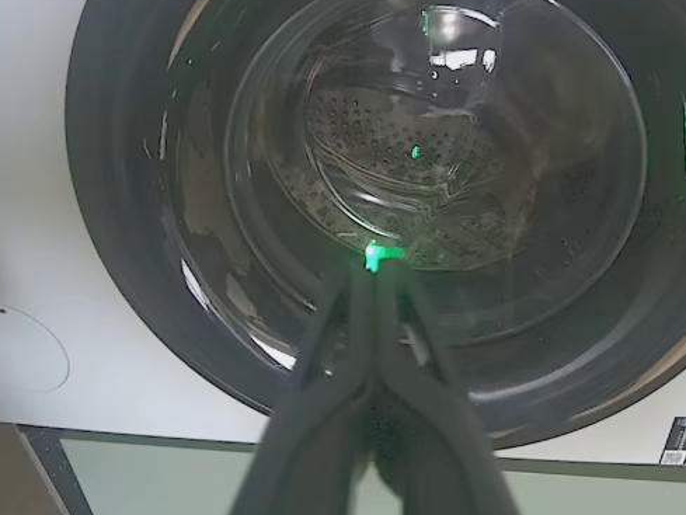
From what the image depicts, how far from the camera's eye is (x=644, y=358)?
0.510 m

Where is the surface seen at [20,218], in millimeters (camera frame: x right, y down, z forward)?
(-265, -34, 580)

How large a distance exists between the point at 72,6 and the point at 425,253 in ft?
1.004

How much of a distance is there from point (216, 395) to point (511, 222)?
12.98 inches

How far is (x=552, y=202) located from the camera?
489mm

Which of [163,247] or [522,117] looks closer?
[522,117]

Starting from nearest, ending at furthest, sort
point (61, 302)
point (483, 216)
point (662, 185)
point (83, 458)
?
point (662, 185) → point (483, 216) → point (61, 302) → point (83, 458)

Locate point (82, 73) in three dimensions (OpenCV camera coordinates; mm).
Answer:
(-169, -120, 447)

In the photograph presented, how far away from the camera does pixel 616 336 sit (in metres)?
0.512

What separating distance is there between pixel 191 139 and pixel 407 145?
0.499ft

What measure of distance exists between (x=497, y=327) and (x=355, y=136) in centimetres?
19.4

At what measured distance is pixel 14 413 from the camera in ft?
2.470

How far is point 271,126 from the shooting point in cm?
49.2

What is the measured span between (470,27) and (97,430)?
560 millimetres

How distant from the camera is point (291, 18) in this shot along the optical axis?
1.422ft

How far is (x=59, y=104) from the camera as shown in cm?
50.5

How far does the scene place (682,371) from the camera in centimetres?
51.2

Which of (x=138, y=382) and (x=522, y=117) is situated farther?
(x=138, y=382)

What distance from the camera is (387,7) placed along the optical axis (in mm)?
424

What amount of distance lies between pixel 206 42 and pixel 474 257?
0.253 m

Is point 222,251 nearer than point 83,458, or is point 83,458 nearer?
point 222,251

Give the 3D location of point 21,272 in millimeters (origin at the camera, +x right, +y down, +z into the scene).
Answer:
(-279, 12, 619)

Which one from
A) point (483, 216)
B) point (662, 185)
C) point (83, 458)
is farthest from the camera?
point (83, 458)
